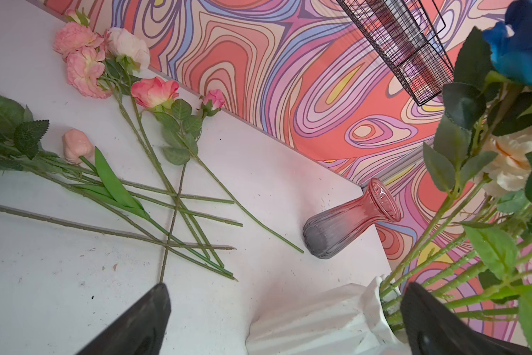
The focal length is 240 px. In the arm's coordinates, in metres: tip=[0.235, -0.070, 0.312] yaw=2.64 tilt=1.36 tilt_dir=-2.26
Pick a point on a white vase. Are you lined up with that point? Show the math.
White vase: at (327, 332)
Spot straight below the gripper: below the picture
Gap right in the picture ≈ 0.186 m
Gap up in the picture ≈ 0.043 m
Picture right, in the arm's axes = (cos(yaw), sin(yaw)) = (cos(2.64), sin(2.64)) = (-0.877, 0.481)
Picture up, in the arm's axes = (-sin(yaw), cos(yaw)) = (-0.481, -0.877)
Move = gap right * picture right + gap up * picture up = 0.186 * (-0.877, 0.481) + 0.043 * (-0.481, -0.877) = (-0.184, 0.052) m
Target = tip + move = (0.235, -0.070) + (-0.184, 0.052) = (0.051, -0.018) m
Length of the move = sqrt((-0.184)^2 + 0.052^2) = 0.191 m
Lined up (within 0.02 m)? 0.191 >= 0.02, so no
